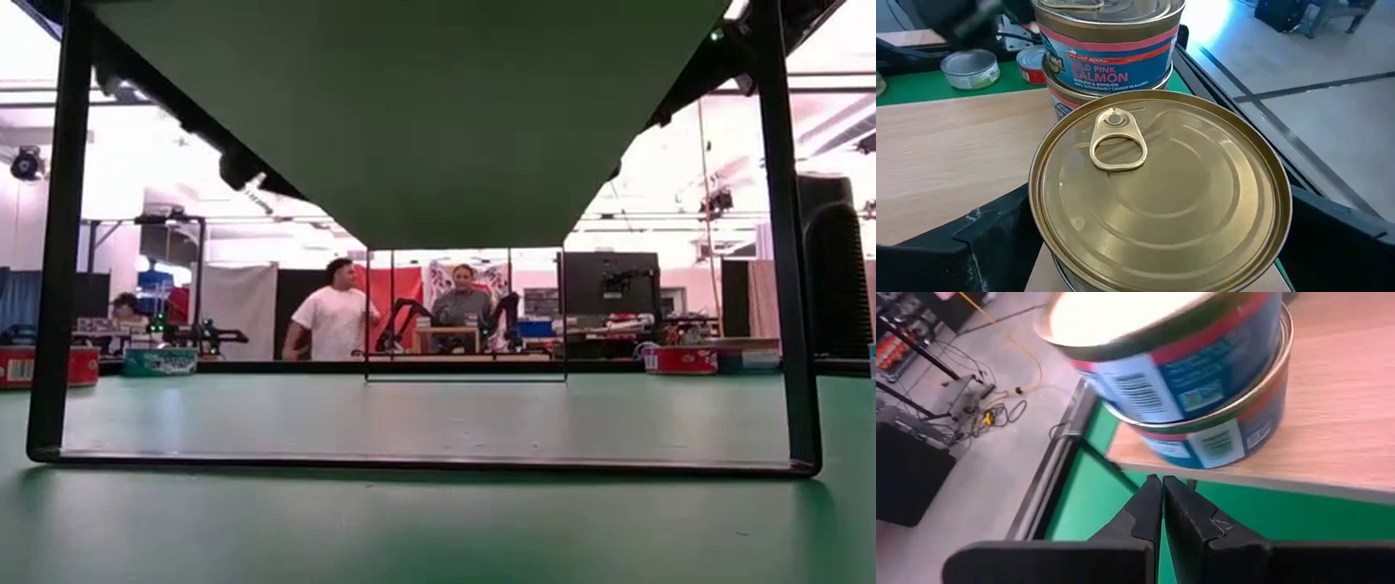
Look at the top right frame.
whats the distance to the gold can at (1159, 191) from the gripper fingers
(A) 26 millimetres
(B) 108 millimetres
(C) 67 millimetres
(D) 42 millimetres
(A)
